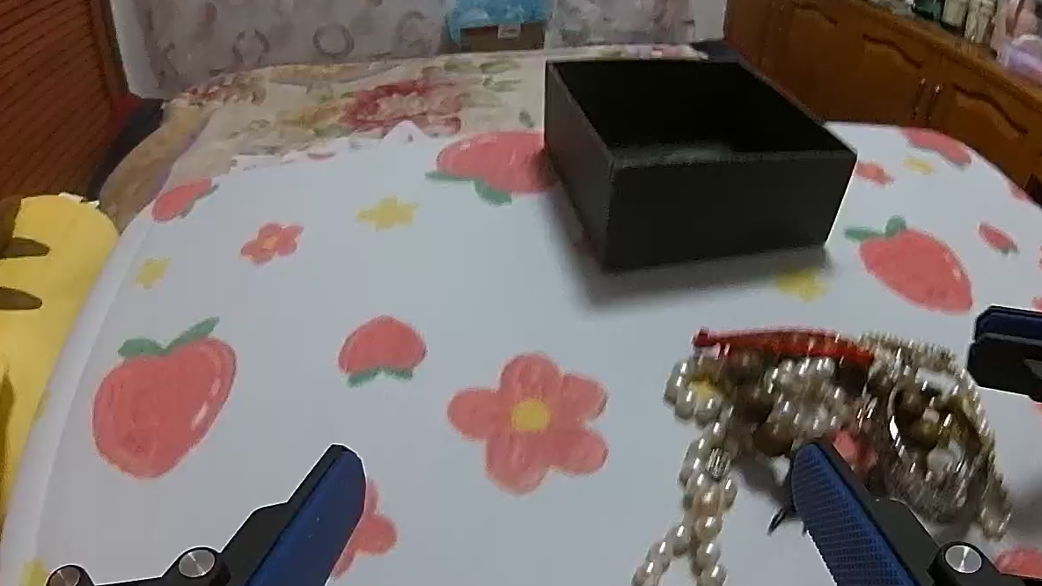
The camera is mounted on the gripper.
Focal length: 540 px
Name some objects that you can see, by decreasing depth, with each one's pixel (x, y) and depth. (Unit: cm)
cardboard box: [531, 35], 175.4 cm
wooden cabinet: [888, 79], 133.7 cm
black open box: [658, 161], 20.8 cm
red bead bracelet: [784, 343], 18.8 cm

